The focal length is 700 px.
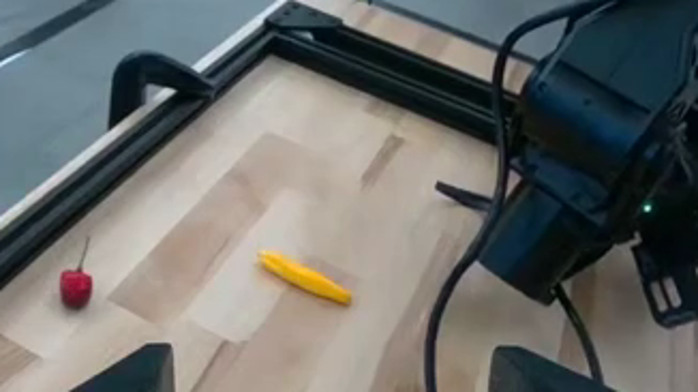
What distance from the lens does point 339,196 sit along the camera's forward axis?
1.743 ft

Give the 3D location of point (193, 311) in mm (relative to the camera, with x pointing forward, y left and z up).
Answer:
(409, 94, -70)

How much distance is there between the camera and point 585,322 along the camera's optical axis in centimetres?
49.5

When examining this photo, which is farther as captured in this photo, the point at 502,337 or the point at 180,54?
the point at 180,54

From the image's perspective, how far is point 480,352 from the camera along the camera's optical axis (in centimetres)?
44.8

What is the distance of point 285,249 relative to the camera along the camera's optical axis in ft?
1.55

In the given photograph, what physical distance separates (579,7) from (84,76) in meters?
1.91

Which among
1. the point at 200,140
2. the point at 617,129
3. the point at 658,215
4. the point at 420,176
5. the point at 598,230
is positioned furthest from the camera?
the point at 420,176

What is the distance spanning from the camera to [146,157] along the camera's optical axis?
0.50 metres

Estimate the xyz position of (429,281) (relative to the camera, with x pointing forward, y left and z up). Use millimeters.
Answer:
(485, -54, -60)

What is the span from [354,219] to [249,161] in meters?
0.09

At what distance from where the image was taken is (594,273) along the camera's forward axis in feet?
1.77

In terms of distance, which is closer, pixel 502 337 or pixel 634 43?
pixel 634 43

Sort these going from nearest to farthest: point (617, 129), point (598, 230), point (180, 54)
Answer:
point (617, 129) < point (598, 230) < point (180, 54)

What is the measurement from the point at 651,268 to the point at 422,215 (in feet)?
0.53

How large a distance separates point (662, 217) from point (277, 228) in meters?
0.26

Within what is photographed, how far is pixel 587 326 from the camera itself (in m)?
0.49

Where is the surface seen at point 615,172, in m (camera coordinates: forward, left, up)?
(0.380, -0.137, 0.011)

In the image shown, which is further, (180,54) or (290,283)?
(180,54)

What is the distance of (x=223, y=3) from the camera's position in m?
2.58

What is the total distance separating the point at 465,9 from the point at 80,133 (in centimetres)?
178.8

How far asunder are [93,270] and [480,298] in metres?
0.26

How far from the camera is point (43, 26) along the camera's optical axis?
218.4cm
